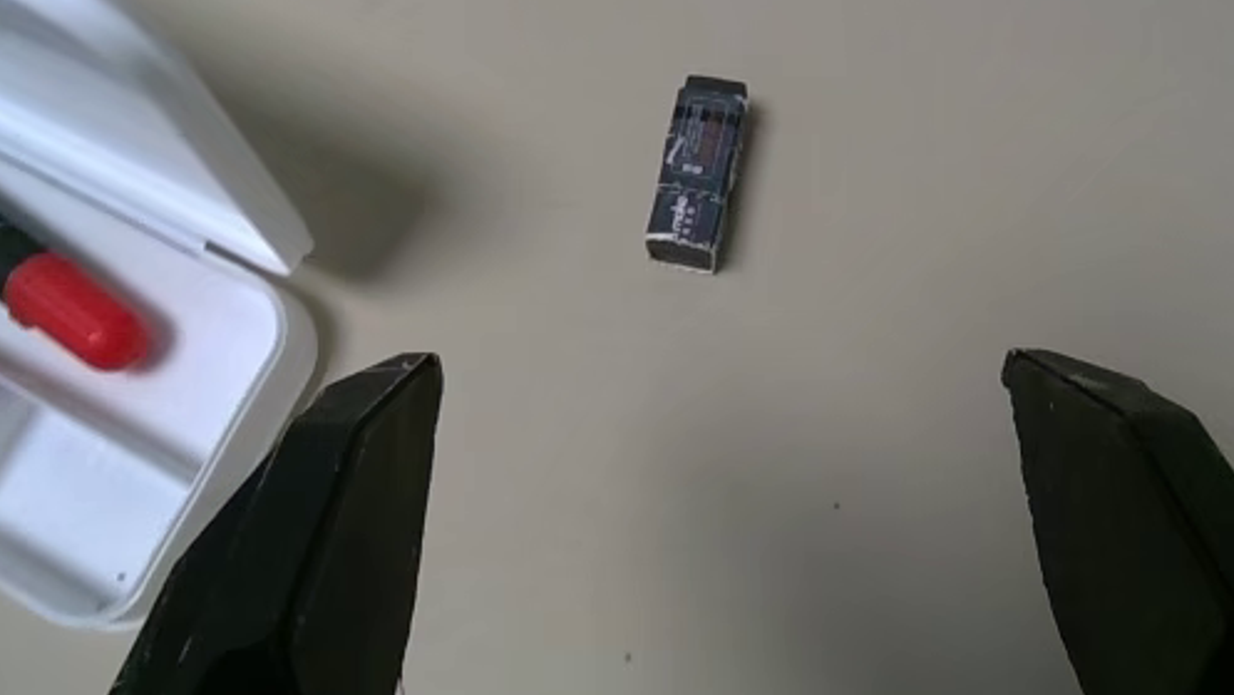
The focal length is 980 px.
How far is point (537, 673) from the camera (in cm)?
20.7
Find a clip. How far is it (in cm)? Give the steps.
Pixel: (698, 174)
Edge pixels: (680, 264), (717, 79)
Size in pixels = √((717 - 680)² + (264 - 79)²) = 189 px
Physical size ≈ 4.5 cm
Depth = focal length · physical size / size in pixels = 980 · 4.5 / 189 = 23.3 cm
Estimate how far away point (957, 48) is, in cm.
23.3
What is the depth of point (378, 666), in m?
0.10
